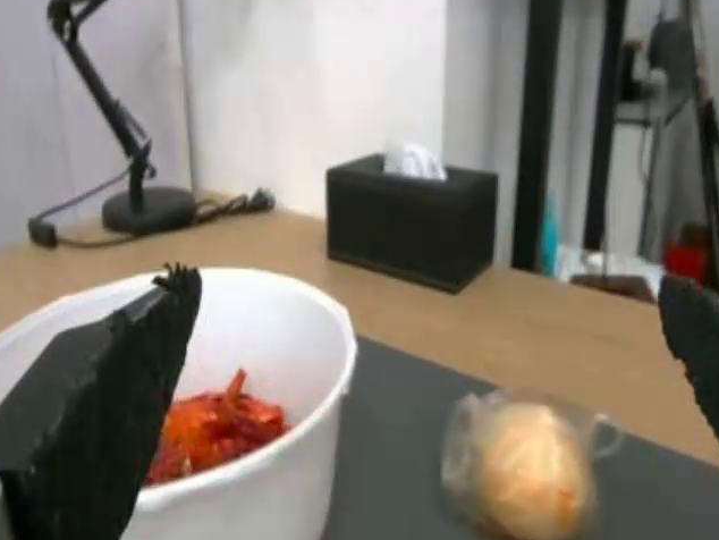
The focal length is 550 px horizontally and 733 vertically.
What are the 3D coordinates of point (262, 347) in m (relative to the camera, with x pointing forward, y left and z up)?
(0.436, 0.075, -0.045)

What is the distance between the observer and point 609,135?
129.8 centimetres

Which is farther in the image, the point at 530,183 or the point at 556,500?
the point at 530,183

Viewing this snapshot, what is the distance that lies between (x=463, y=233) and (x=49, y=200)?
96.3cm

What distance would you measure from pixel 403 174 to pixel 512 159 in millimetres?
355

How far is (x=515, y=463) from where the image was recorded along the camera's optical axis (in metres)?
0.339

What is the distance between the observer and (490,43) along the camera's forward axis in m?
0.868

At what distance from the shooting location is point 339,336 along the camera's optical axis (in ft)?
1.219

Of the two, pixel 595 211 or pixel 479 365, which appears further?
pixel 595 211

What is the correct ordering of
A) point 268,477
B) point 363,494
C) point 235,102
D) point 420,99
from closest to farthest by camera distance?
point 268,477
point 363,494
point 420,99
point 235,102

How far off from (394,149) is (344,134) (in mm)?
152

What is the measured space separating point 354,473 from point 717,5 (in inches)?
108.15

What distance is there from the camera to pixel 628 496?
1.255 ft

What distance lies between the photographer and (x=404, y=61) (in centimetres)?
79.9

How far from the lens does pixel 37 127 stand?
117.7cm

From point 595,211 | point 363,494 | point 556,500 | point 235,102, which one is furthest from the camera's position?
point 595,211

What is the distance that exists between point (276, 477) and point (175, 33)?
0.887 m

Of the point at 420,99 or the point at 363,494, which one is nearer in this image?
the point at 363,494

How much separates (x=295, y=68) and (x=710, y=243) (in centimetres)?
228.9

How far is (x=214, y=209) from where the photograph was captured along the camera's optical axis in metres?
0.920

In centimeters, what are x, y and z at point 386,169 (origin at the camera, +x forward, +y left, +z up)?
(77.9, -3.9, 10.6)

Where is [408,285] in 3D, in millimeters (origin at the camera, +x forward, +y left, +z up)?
(709, -64, -14)

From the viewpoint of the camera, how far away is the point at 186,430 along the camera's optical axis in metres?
0.399
